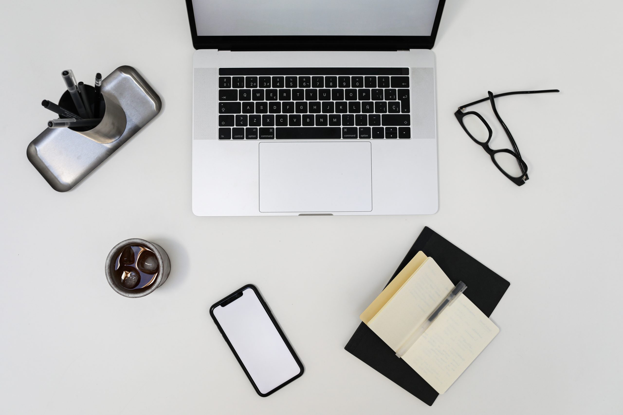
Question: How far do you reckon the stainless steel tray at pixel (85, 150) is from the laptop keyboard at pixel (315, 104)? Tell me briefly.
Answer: Somewhere around 33.0cm.

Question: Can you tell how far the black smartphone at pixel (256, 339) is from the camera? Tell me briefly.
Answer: Estimated at 72.7cm.

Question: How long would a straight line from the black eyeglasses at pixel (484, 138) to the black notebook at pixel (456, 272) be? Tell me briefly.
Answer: Somewhere around 19.9cm.

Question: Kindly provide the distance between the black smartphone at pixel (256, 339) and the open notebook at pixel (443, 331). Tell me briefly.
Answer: Looks like 26.0cm.

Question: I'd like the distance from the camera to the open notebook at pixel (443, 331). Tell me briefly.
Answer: The depth is 71.7cm.

